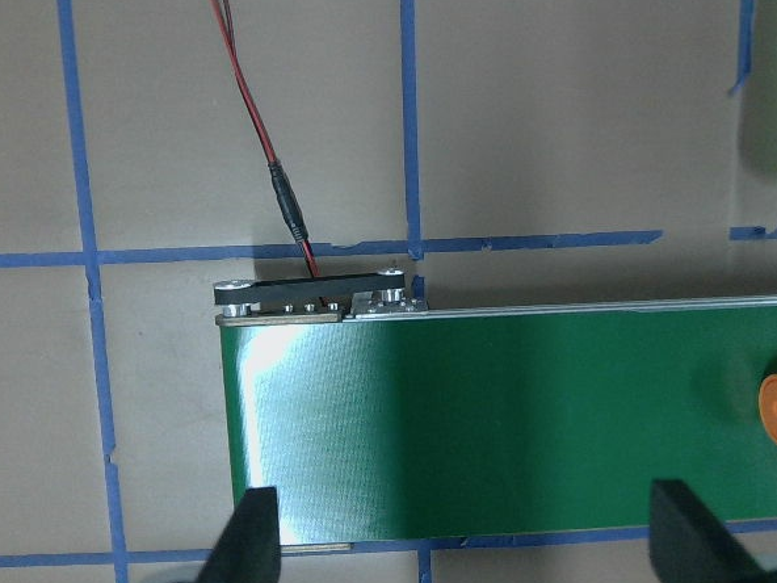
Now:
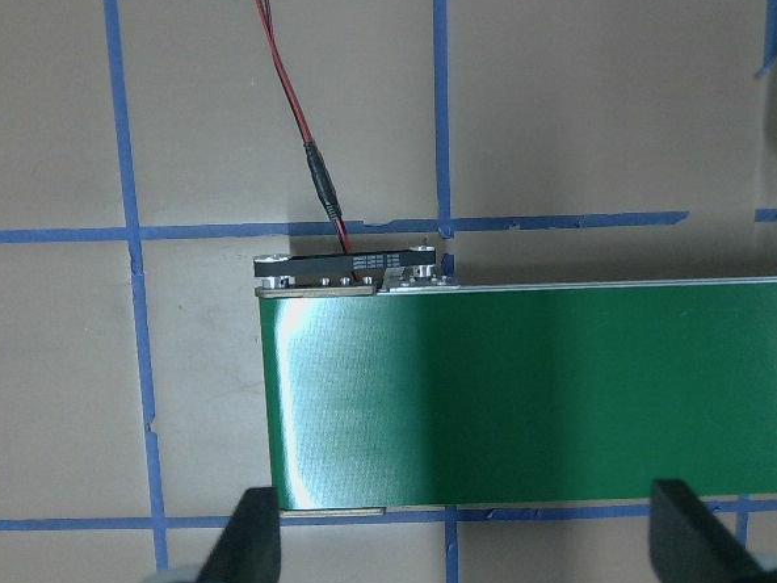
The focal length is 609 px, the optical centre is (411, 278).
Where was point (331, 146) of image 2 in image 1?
[297, 166]
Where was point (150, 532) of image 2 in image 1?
[111, 567]
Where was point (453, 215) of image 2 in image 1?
[423, 236]
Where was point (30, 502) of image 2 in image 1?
out of view
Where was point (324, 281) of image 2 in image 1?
[288, 308]
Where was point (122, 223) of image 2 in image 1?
[79, 248]
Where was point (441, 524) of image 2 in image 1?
[414, 553]
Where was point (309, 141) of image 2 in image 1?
[273, 161]
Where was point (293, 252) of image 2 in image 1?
[257, 276]
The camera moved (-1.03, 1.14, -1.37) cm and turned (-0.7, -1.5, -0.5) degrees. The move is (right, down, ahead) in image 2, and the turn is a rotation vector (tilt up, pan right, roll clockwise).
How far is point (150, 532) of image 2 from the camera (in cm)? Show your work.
Match in image 1: (111, 567)
Lens distortion: small
Corrected for the turn = (111, 567) rotated by (0.7, 1.5, 0.5) degrees = (130, 552)
Parallax in x = 130 - 150 = -20 px
Pixels from centre = 130 - 411 = -281 px
Depth = (focal length * move right - pixels from centre * move ahead) / parallax = (609 * (-1.03) - (-281) * (-1.37)) / (-20) = (-627.27 - 384.97) / (-20) = -1012.24 / (-20) = 50.6 cm
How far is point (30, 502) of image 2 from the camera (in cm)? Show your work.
Match in image 1: out of view, so can't triangulate
Depth ~ 50.0 cm
